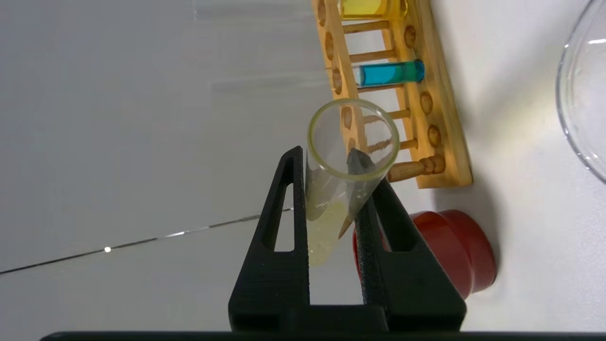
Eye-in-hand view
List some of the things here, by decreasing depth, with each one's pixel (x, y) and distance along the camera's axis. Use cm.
1. wooden test tube rack: [435, 142]; 26.1 cm
2. test tube with blue liquid: [366, 76]; 24.6 cm
3. red container: [458, 243]; 23.3 cm

